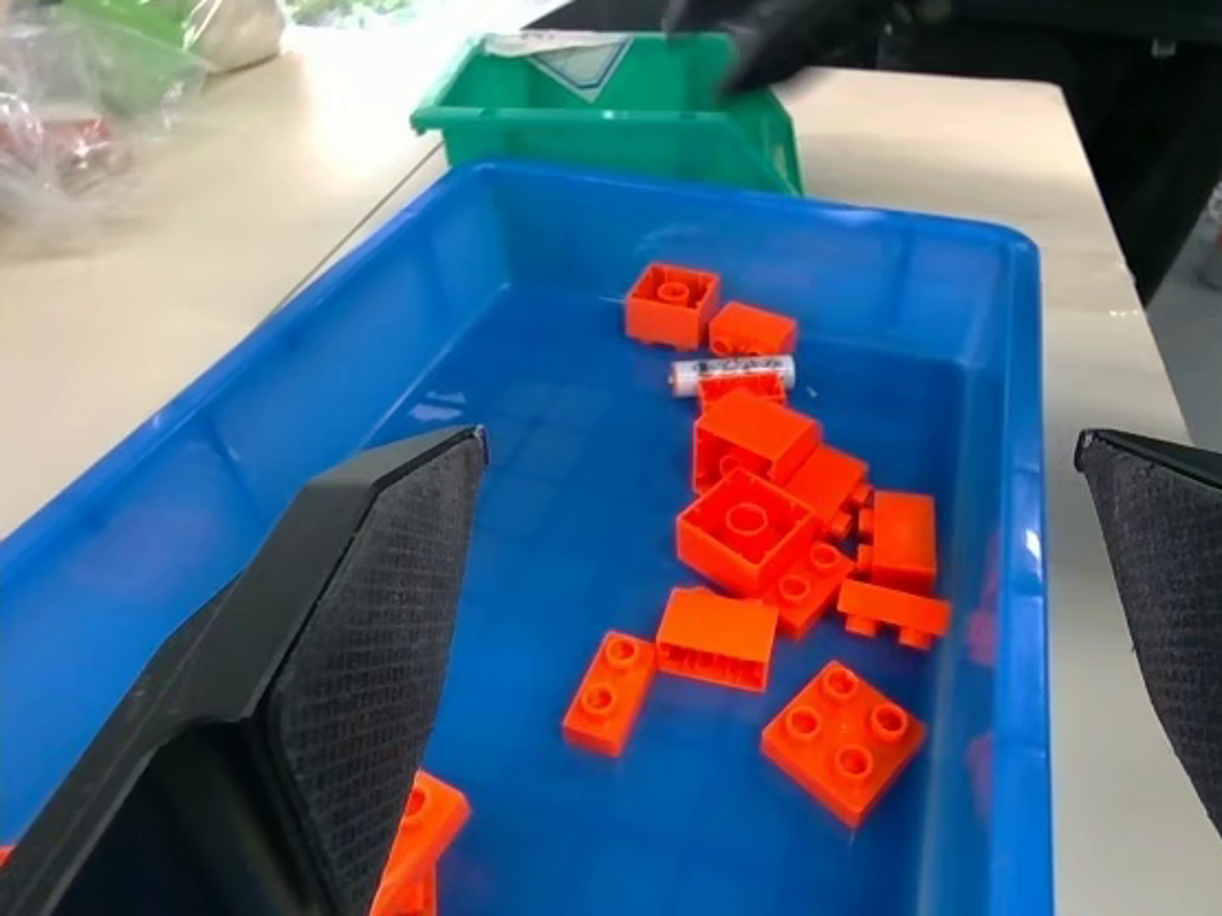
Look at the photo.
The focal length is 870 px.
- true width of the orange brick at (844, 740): 2.9 centimetres
